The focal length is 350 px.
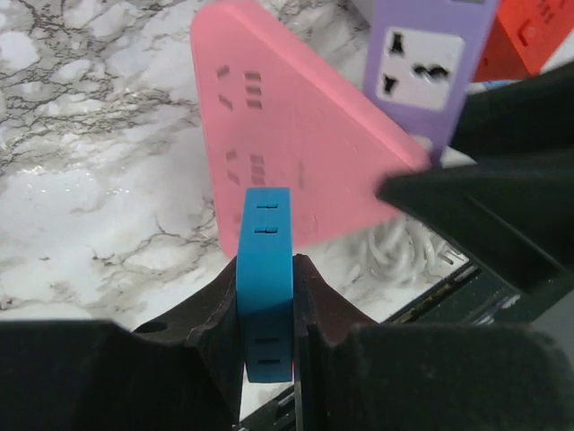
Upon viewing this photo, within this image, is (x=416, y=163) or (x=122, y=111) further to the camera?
(x=122, y=111)

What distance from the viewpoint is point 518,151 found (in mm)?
194

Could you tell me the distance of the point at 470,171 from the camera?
5.67 inches

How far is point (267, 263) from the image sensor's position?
10.7 cm

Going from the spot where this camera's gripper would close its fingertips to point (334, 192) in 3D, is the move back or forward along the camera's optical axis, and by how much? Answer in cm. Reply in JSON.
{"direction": "forward", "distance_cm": 3.0}

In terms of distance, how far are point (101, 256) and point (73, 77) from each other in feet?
0.419

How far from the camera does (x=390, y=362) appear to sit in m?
0.034

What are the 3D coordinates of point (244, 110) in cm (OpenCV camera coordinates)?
(-2.1, -5.2, 16.7)

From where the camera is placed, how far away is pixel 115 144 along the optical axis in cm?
25.0

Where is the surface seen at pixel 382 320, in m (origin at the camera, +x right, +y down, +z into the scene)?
(0.101, 0.108, 0.379)

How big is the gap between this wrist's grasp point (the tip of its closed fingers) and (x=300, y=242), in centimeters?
5.8

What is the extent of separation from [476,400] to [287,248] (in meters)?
0.084

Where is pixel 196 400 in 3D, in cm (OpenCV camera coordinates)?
(-1.7, 3.3, 6.3)

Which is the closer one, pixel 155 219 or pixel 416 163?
pixel 416 163

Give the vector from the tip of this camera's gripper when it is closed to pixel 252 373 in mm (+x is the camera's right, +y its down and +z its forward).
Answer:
(-7, 36, -24)

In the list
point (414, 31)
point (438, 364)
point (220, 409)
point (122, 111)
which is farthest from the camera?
point (122, 111)

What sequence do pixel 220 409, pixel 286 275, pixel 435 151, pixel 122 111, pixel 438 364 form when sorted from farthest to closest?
pixel 122 111 > pixel 435 151 > pixel 286 275 > pixel 220 409 > pixel 438 364

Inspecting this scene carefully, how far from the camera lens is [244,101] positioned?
0.539ft

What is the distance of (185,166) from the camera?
269 millimetres

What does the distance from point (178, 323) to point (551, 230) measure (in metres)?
0.145

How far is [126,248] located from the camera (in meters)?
0.272

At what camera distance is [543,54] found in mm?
239

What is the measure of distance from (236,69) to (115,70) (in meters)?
0.129

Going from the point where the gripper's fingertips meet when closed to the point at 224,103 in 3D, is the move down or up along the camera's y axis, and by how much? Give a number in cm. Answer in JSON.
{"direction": "up", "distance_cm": 7.4}

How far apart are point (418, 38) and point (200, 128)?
16.8 centimetres

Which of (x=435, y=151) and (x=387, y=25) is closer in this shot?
(x=387, y=25)

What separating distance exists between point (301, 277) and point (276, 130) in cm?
8.3
